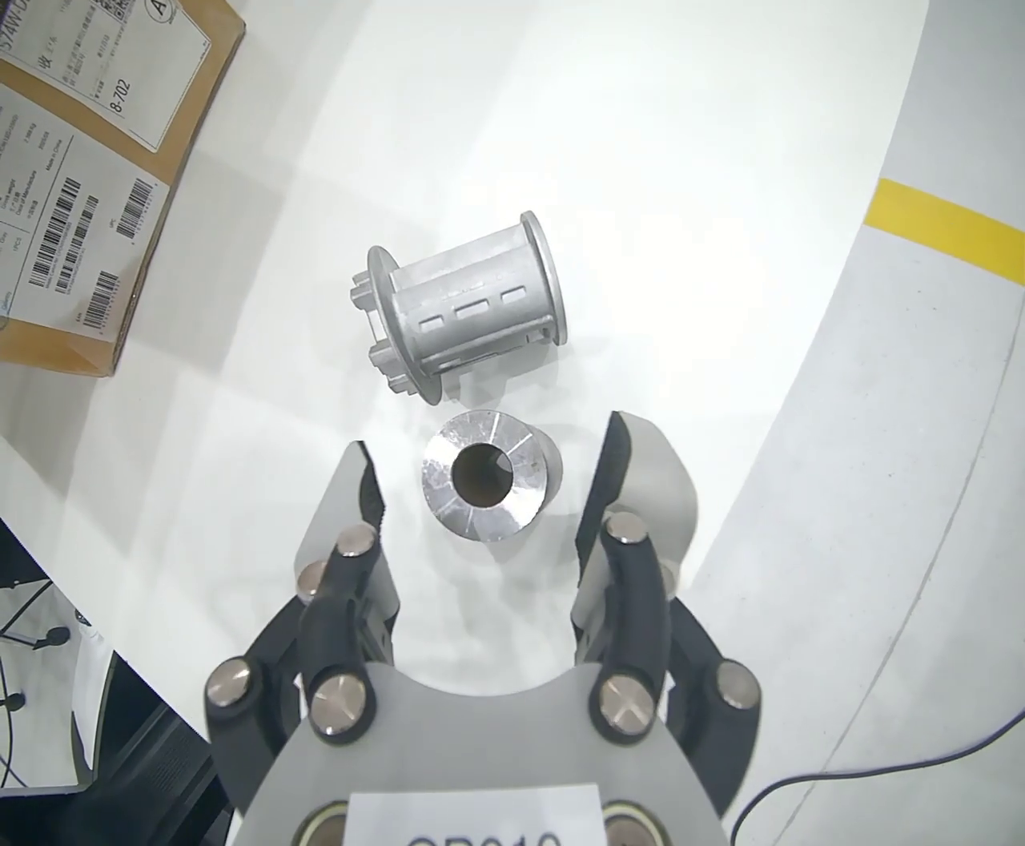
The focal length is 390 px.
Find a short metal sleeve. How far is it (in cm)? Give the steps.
Pixel: (444, 501)
Endpoints: (427, 447), (544, 506)
Size in pixels = √((544 − 427)² + (506 − 447)²) = 131 px
Real size ≈ 4.0 cm
Distance = focal length × real size ÷ size in pixels = 390 × 4.0 ÷ 131 = 11.9 cm
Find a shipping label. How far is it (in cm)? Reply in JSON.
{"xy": [79, 239], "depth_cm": 19.3}
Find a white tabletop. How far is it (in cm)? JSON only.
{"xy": [640, 160], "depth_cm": 15.7}
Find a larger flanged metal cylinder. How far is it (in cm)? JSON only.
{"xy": [461, 312], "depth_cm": 12.6}
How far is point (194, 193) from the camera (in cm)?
22.0
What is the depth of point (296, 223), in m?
0.20
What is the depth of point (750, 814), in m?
0.61
